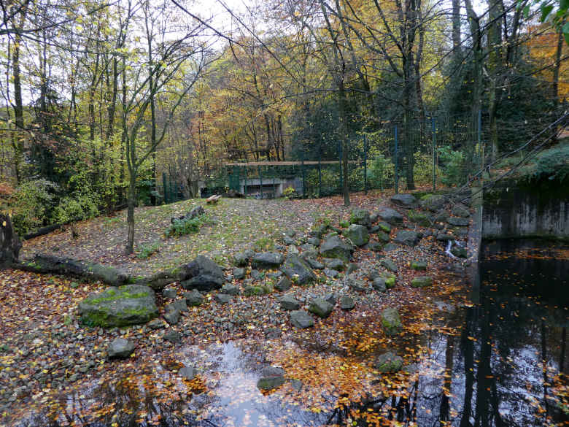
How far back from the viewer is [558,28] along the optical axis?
2.02 m

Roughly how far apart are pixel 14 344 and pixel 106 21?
565 centimetres

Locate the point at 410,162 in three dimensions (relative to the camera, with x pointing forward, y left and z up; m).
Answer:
(10.71, -4.19, 1.70)

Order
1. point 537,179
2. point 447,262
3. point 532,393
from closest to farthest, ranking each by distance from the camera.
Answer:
1. point 532,393
2. point 447,262
3. point 537,179

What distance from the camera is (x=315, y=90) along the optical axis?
4969mm

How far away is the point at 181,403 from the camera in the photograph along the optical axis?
3648 millimetres

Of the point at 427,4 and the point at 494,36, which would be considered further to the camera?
the point at 427,4

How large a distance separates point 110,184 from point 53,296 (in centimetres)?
581

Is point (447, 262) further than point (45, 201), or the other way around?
point (45, 201)

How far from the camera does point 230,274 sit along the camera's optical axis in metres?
6.43

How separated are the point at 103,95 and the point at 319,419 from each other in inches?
464

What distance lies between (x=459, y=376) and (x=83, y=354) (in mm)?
4923

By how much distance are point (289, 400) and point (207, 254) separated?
395 cm

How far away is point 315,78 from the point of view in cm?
977

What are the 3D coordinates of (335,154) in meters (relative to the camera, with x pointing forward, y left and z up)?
(14.43, -2.27, 2.65)

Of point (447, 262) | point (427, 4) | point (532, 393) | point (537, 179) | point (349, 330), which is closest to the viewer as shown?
point (532, 393)

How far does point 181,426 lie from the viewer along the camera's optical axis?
131 inches

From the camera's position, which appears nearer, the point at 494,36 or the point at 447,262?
the point at 447,262

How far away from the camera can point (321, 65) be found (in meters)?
9.28

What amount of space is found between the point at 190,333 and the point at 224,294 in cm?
100

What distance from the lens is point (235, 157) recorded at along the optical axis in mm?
19906

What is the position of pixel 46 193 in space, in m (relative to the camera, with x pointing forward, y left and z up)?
(9.03, 6.69, 0.55)

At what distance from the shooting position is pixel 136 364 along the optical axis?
172 inches
